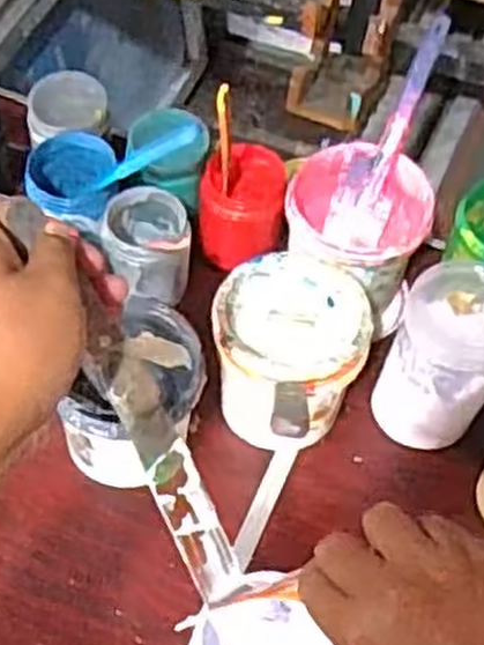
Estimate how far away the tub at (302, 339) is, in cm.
81.1
